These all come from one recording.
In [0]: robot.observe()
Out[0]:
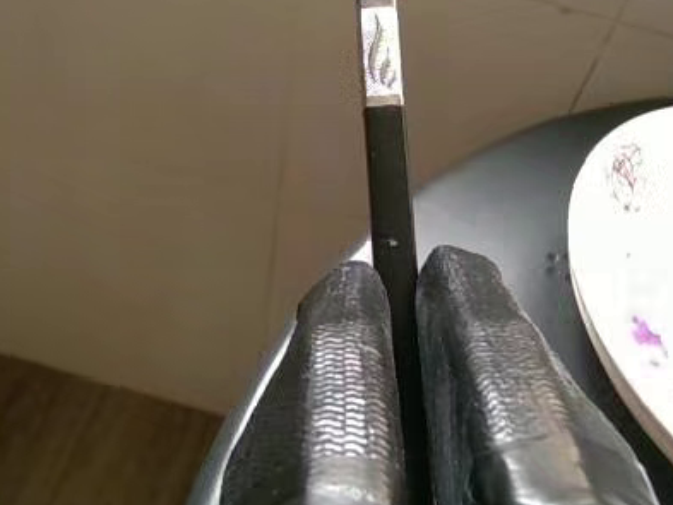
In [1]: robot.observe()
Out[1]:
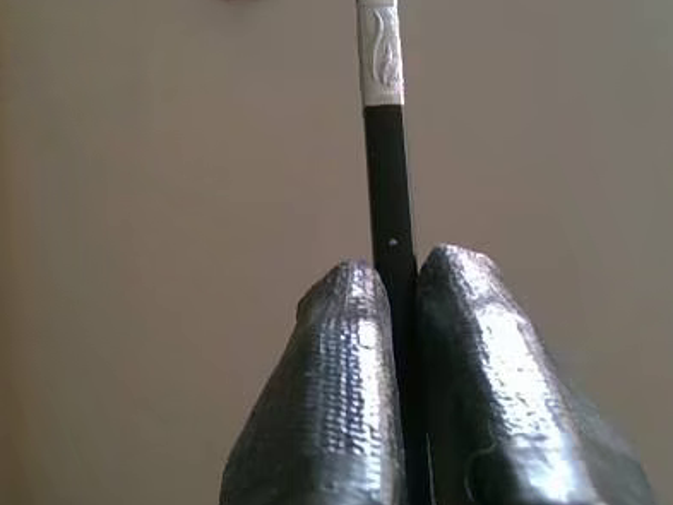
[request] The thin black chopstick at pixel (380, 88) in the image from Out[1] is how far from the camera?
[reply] 10.5 centimeters
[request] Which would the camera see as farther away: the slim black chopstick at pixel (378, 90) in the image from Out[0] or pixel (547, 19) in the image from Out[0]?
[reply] pixel (547, 19) in the image from Out[0]
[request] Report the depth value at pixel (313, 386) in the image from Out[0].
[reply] 6.6 centimeters
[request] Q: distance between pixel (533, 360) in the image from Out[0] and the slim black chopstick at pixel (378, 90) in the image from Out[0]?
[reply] 5.8 centimeters
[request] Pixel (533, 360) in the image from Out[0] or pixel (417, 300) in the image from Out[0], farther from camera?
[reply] pixel (417, 300) in the image from Out[0]
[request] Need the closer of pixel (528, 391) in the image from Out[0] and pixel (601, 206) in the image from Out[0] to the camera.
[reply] pixel (528, 391) in the image from Out[0]
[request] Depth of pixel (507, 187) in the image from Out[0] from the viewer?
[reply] 30.7 centimeters
